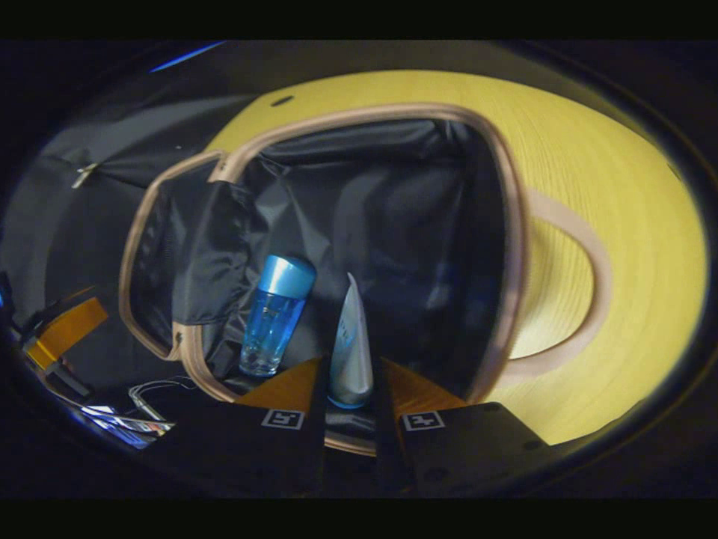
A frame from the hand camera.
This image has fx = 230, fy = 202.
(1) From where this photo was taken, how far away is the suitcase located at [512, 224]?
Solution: Around 10 cm.
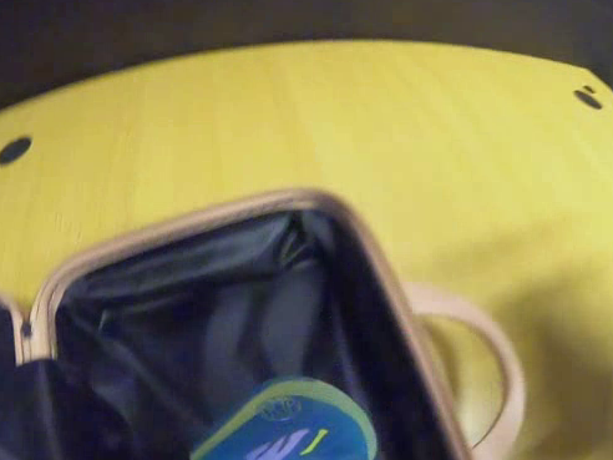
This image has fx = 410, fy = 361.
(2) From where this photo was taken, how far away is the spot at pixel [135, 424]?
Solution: Around 21 cm.
